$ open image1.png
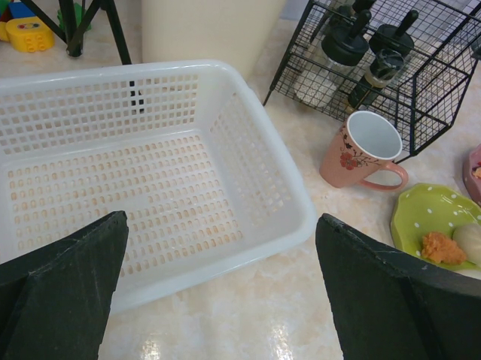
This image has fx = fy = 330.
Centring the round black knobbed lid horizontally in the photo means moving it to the left.
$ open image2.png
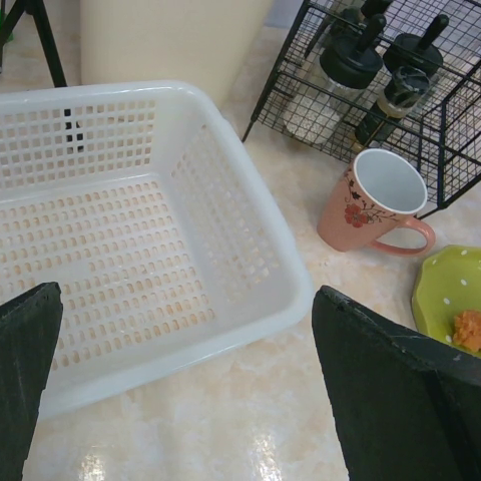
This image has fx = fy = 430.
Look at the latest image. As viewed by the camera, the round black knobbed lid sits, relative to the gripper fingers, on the right.
